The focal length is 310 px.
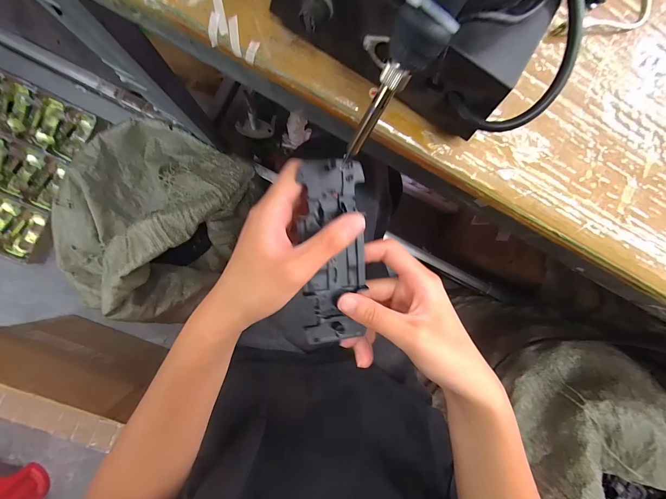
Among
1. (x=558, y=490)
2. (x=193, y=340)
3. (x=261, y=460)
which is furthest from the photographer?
(x=558, y=490)

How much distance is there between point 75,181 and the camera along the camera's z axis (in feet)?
2.038

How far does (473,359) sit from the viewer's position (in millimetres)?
209

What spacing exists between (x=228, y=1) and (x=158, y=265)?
57.3 cm

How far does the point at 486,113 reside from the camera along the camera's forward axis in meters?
0.167

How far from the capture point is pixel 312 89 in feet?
0.617

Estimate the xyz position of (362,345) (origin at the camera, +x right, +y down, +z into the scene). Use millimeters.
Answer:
(22, 73, 232)

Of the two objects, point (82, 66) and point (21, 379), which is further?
point (82, 66)

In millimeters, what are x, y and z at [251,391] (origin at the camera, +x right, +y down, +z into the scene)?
(-86, 149, 320)

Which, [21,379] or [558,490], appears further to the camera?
[21,379]

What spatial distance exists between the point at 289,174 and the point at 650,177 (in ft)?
0.839

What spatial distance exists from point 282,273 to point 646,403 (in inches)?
24.16

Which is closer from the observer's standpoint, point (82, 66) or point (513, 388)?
point (513, 388)

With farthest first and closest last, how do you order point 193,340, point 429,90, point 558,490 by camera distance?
1. point 558,490
2. point 193,340
3. point 429,90

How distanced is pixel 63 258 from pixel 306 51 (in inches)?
29.13

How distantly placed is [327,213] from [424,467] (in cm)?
30.0

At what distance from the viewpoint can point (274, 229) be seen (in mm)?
193

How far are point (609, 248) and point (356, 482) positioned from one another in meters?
0.293

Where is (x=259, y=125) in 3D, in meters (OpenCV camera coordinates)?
(-0.145, -0.244, 0.601)

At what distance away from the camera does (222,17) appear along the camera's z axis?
0.175 m

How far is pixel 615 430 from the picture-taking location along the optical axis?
0.463 meters

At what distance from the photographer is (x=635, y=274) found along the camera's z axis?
22.7 cm

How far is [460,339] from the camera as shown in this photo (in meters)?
0.206
